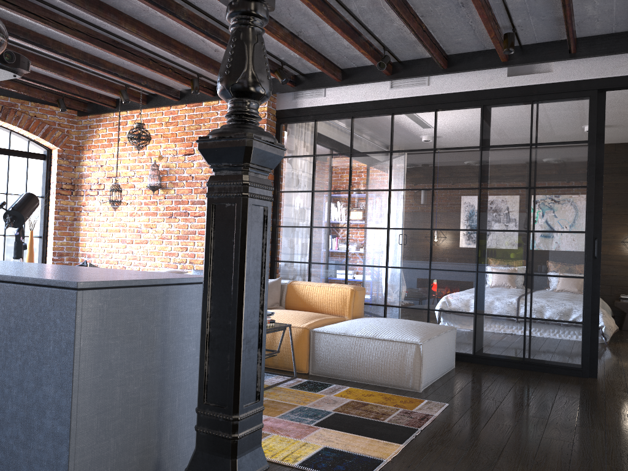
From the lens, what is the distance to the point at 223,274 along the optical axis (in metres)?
1.58

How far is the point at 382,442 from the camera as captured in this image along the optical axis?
2.70m

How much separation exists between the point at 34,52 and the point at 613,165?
7.75 m

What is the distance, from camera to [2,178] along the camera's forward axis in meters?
39.3

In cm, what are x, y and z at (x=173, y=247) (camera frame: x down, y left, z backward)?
(10, 162, -629)

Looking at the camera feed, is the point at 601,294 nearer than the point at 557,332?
No

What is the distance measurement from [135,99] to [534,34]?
4.35m

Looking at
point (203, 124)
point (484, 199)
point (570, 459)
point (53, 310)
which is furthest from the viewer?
point (203, 124)

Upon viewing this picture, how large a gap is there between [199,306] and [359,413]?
164 centimetres

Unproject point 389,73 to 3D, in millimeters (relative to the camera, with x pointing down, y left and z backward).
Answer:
(-1527, -700, -5028)

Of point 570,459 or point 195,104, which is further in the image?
point 195,104

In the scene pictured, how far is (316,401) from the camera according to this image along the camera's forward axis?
3.39 metres

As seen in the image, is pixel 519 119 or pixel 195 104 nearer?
pixel 519 119

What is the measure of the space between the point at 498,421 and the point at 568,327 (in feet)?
5.69

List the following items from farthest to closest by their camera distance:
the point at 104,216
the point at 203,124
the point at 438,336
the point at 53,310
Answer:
the point at 104,216 → the point at 203,124 → the point at 438,336 → the point at 53,310

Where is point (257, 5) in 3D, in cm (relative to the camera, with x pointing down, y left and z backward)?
(-69, 17, -160)

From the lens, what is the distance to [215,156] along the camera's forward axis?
5.19 ft

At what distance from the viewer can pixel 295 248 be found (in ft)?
18.9

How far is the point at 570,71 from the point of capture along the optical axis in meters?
4.55

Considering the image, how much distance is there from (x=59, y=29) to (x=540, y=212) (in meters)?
4.22

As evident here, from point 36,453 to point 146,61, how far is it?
4353 mm

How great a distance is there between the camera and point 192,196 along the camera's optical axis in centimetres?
619

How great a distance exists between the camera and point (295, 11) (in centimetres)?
408
